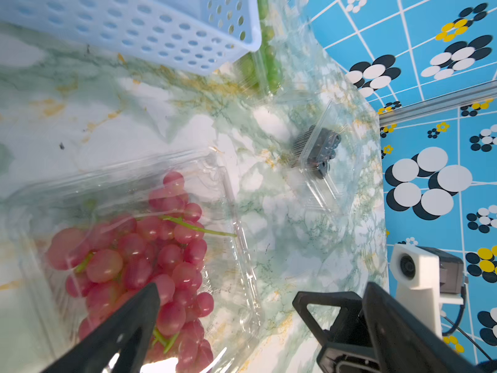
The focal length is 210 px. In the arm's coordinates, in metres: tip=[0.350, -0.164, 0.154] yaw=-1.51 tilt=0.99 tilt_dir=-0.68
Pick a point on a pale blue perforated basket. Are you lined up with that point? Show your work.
Pale blue perforated basket: pixel (190, 35)
Spot straight below the gripper: (170, 264)
Error right in the picture ~ -0.004 m
Error up in the picture ~ 0.175 m
Picture right, in the arm's axes = (cos(yaw), sin(yaw)) = (cos(-1.51), sin(-1.51)) = (0.061, -0.998)
Picture up, in the arm's axes = (-sin(yaw), cos(yaw)) = (0.998, 0.061)
Move = error right * picture right + error up * picture up = -0.004 * (0.061, -0.998) + 0.175 * (0.998, 0.061) = (0.174, 0.015) m
Goal = tip + move = (0.350, -0.164) + (0.174, 0.015) = (0.524, -0.149) m
Length of the move = sqrt(0.174**2 + 0.015**2) = 0.175 m
Lined up (within 0.02 m)? 0.175 >= 0.02, so no
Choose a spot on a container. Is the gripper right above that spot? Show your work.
Container: pixel (84, 202)
Spot straight below the gripper: (170, 264)
Error right in the picture ~ -0.050 m
Error up in the picture ~ 0.043 m
Picture right, in the arm's axes = (cos(yaw), sin(yaw)) = (cos(-1.51), sin(-1.51)) = (0.061, -0.998)
Picture up, in the arm's axes = (-sin(yaw), cos(yaw)) = (0.998, 0.061)
Move = error right * picture right + error up * picture up = -0.050 * (0.061, -0.998) + 0.043 * (0.998, 0.061) = (0.040, 0.053) m
Goal = tip + move = (0.350, -0.164) + (0.040, 0.053) = (0.390, -0.111) m
Length of the move = sqrt(0.040**2 + 0.053**2) = 0.066 m
Lined up (within 0.02 m)? 0.066 >= 0.02, so no
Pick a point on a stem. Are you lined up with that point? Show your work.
Stem: pixel (171, 342)
Spot straight below the gripper: (170, 264)
Error right in the picture ~ -0.001 m
Error up in the picture ~ -0.045 m
Picture right, in the arm's axes = (cos(yaw), sin(yaw)) = (cos(-1.51), sin(-1.51)) = (0.061, -0.998)
Picture up, in the arm's axes = (-sin(yaw), cos(yaw)) = (0.998, 0.061)
Move = error right * picture right + error up * picture up = -0.001 * (0.061, -0.998) + (-0.045) * (0.998, 0.061) = (-0.045, -0.002) m
Goal = tip + move = (0.350, -0.164) + (-0.045, -0.002) = (0.305, -0.166) m
Length of the move = sqrt((-0.045)**2 + (-0.002)**2) = 0.045 m
Lined up (within 0.02 m)? 0.045 >= 0.02, so no
